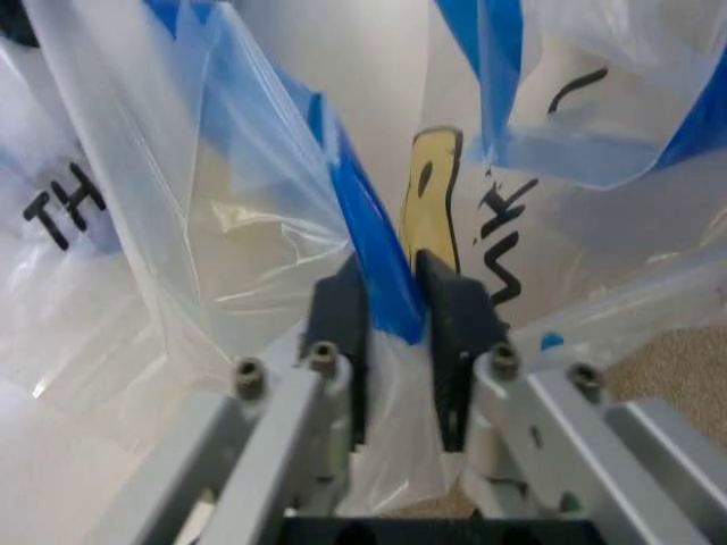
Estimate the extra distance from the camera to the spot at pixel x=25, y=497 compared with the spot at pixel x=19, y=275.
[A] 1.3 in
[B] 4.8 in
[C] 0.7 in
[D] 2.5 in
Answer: D
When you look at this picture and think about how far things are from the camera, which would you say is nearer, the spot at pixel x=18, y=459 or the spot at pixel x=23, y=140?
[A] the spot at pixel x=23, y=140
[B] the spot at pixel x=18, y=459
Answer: A
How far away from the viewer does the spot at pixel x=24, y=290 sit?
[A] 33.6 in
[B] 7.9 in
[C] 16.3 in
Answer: B
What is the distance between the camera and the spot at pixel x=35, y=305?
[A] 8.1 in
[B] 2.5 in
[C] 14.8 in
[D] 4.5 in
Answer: A
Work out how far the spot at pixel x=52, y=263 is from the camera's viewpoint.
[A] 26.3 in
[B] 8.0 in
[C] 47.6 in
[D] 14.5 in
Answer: B
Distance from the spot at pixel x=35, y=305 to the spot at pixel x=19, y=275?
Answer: 0.6 in
